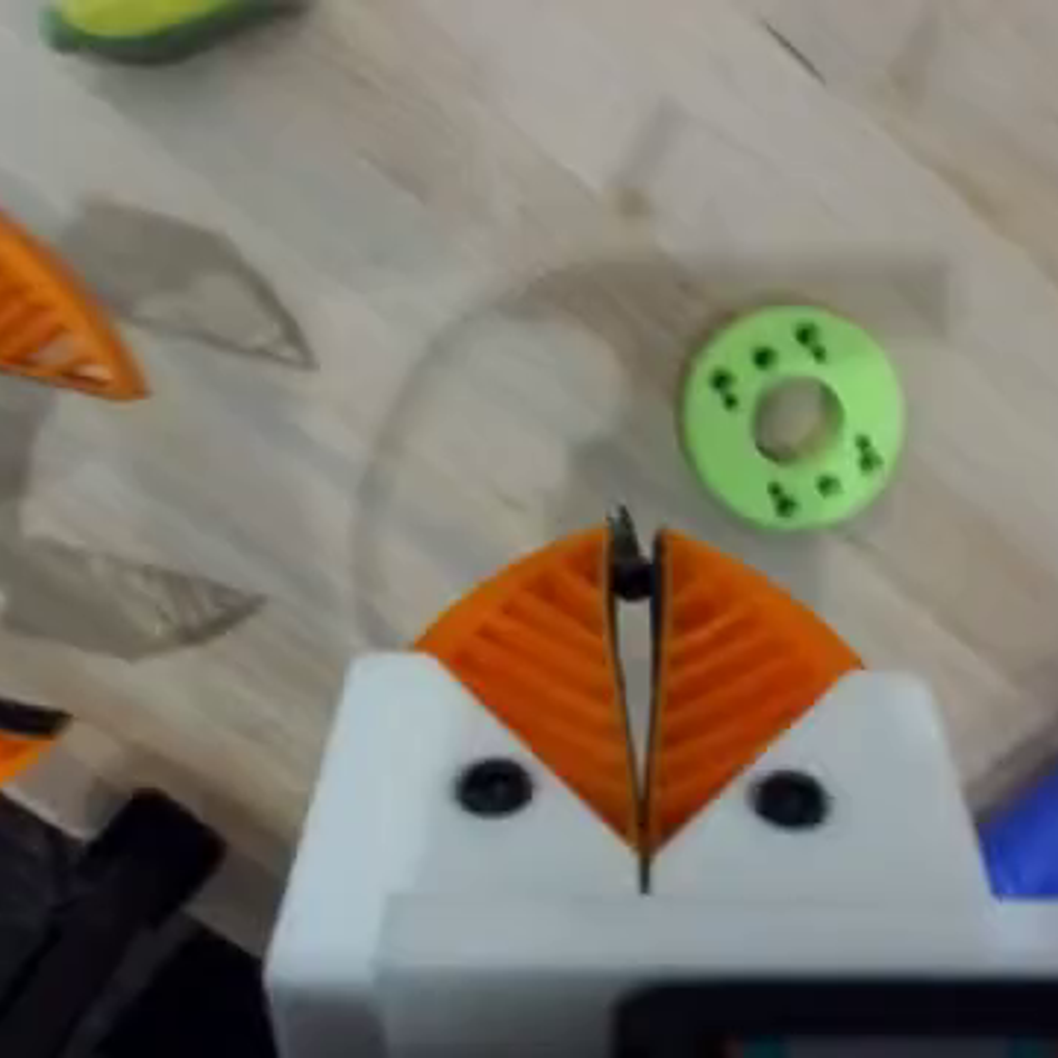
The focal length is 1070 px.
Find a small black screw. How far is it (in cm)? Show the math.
Pixel: (495, 783)
Edge pixels: (456, 789), (533, 789)
Size in the image = 533 − 456 = 77 px
True size ≈ 1.0 cm
Distance from the camera = focal length × true size ÷ size in the image = 1070 × 1.0 ÷ 77 = 13.9 cm
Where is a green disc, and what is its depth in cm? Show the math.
Pixel: (789, 351)
Edge pixels: (792, 307), (792, 530)
Size in the image = 530 − 307 = 223 px
True size ≈ 9.0 cm
Distance from the camera = focal length × true size ÷ size in the image = 1070 × 9.0 ÷ 223 = 43.2 cm
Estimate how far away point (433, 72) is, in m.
0.41
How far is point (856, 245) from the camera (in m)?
0.44
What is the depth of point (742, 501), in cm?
43.7
